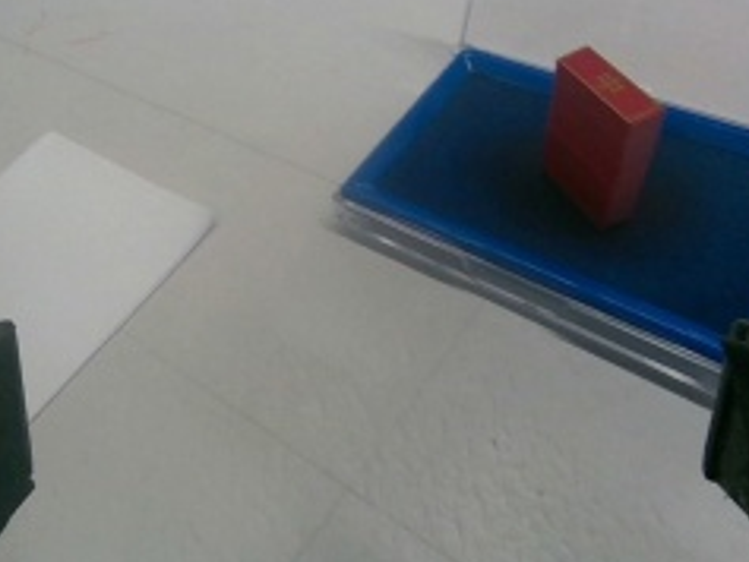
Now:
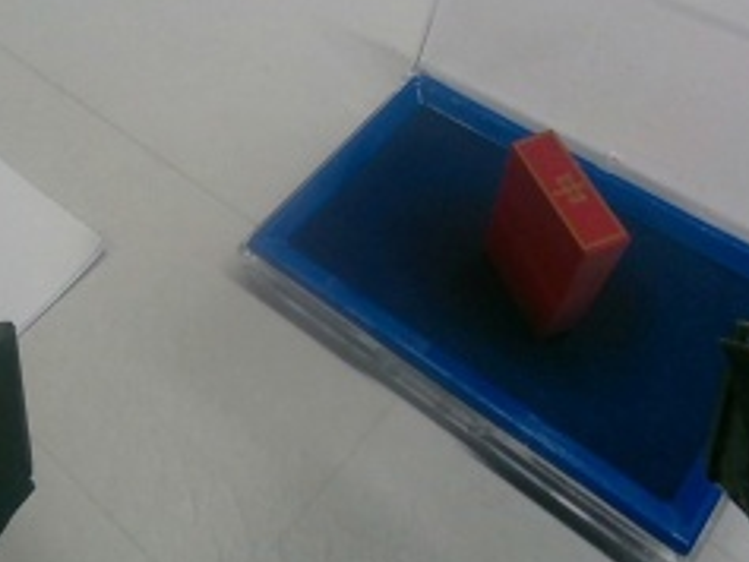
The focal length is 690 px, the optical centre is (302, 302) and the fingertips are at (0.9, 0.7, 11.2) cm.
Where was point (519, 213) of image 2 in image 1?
[570, 118]
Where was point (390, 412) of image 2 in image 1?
[480, 312]
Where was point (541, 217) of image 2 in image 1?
[587, 112]
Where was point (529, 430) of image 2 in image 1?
[604, 297]
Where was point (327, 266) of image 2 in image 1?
[409, 198]
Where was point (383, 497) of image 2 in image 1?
[485, 378]
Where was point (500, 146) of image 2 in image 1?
[545, 90]
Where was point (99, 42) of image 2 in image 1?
[186, 68]
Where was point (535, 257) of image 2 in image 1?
[588, 152]
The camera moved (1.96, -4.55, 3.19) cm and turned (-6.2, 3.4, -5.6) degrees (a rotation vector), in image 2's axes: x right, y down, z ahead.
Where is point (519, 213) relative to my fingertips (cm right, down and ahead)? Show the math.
Match in image 1: (570, 118)
Lens distortion: small
With the camera's turn undone = (570, 118) rotated by (6.2, -3.4, 5.6) degrees = (552, 66)
Shift in y = 66 - 213 = -147 px
Pixels from centre = 66 - 302 = -236 px
Depth = (focal length * move down - pixels from centre * move ahead) / shift = (690 * (-4.55) - (-236) * 3.19) / (-147) = (-3139.5 - (-752.84)) / (-147) = -2386.66 / (-147) = 16.2 cm
Right of the camera = (x - centre x) * depth / focal length = (519 - 302) * 16.2 / 690 = 5.1 cm
Down from the camera = (y - centre y) * depth / focal length = (213 - 302) * 16.2 / 690 = -2.1 cm
From the fingertips = (right, down, depth) - fingertips = (5.1, -2.1, 16.2) - (0.9, 0.7, 11.2) = (4.2, -2.8, 5.0) cm
Between the fingers? no
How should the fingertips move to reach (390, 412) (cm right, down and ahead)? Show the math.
Match in image 1: (480, 312)
Lens distortion: small
With the camera's turn undone = (480, 312) rotated by (6.2, -3.4, 5.6) degrees = (439, 253)
Shift in y = 253 - 412 = -159 px
Pixels from centre = 253 - 302 = -49 px
Depth = (focal length * move down - pixels from centre * move ahead) / shift = (690 * (-4.55) - (-49) * 3.19) / (-159) = (-3139.5 - (-156.31)) / (-159) = -2983.19 / (-159) = 18.8 cm
Right of the camera = (x - centre x) * depth / focal length = (390 - 302) * 18.8 / 690 = 2.4 cm
Down from the camera = (y - centre y) * depth / focal length = (412 - 302) * 18.8 / 690 = 3.0 cm
From the fingertips = (right, down, depth) - fingertips = (2.4, 3.0, 18.8) - (0.9, 0.7, 11.2) = (1.5, 2.3, 7.6) cm
Between the fingers? no
